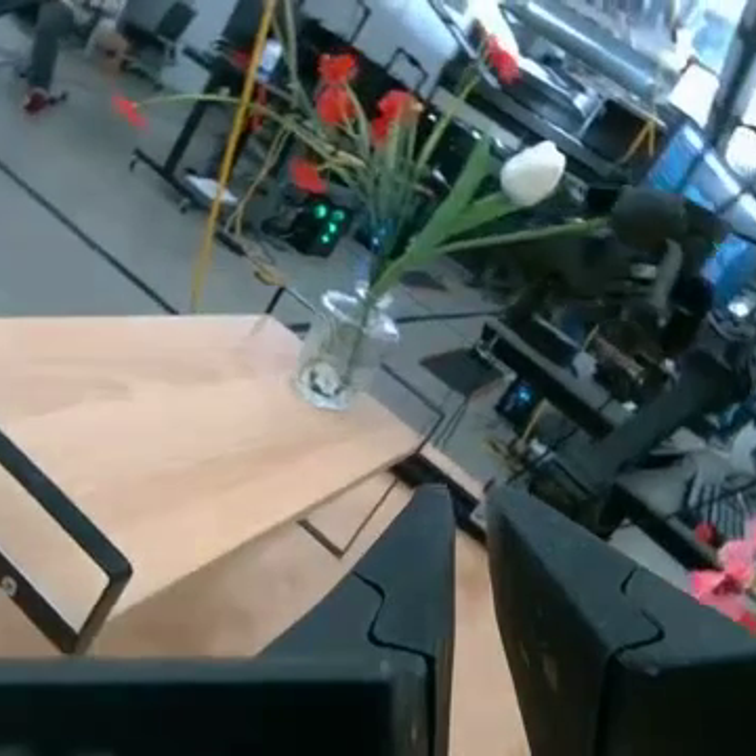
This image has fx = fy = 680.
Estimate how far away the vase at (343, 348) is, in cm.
55.6
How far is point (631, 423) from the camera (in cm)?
84.4
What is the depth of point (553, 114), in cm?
451.0
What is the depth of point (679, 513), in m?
1.32
